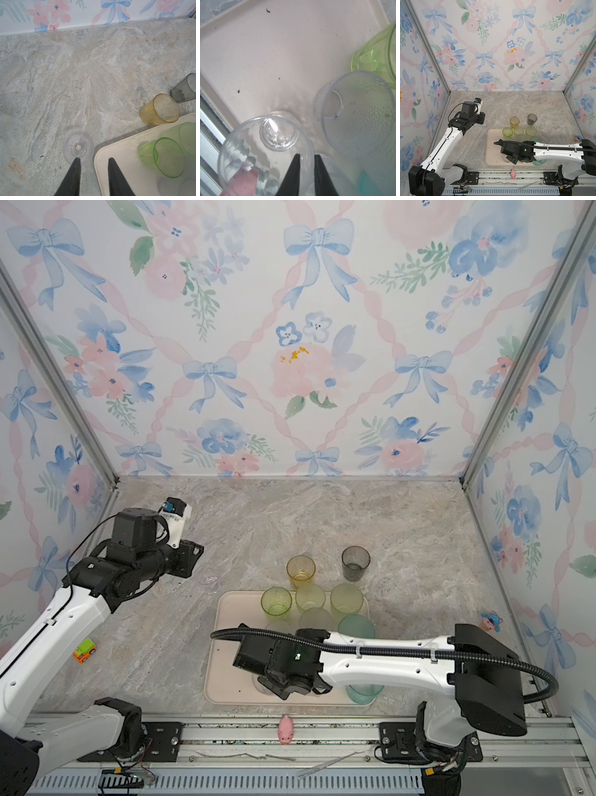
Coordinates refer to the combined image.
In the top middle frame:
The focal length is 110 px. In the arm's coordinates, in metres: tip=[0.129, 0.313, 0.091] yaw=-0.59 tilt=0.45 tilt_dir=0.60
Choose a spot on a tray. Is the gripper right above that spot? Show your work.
Tray: pixel (260, 50)
Going straight down, the gripper lands at: (297, 129)
Gap right in the image ≈ -0.050 m
Gap up in the image ≈ 0.107 m
Image right, in the arm's axes = (cos(yaw), sin(yaw)) = (cos(-0.59), sin(-0.59)) = (0.831, -0.556)
Image up, in the arm's axes = (-sin(yaw), cos(yaw)) = (0.556, 0.831)
Move = gap right × image right + gap up × image up = -0.050 × (0.831, -0.556) + 0.107 × (0.556, 0.831) = (0.018, 0.117) m
Goal = tip + move = (0.129, 0.313) + (0.018, 0.117) = (0.147, 0.430) m
Length of the move = √(0.018² + 0.117²) = 0.118 m
Lined up (within 0.02 m)? 0.118 ≥ 0.02, so no
